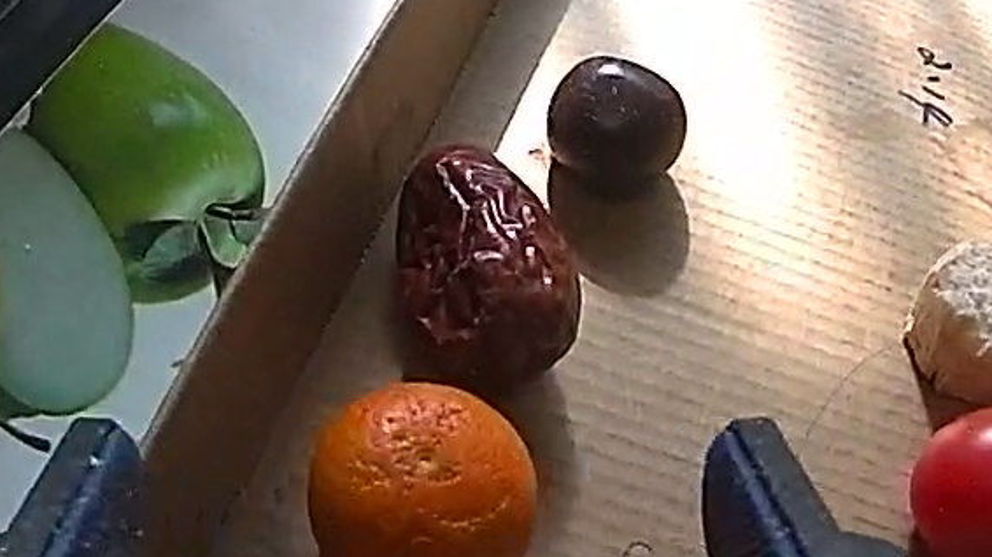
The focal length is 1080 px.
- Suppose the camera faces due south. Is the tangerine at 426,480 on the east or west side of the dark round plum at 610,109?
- East
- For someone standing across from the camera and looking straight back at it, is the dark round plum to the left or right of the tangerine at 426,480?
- Left
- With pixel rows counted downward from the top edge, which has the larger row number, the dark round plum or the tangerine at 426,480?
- The tangerine
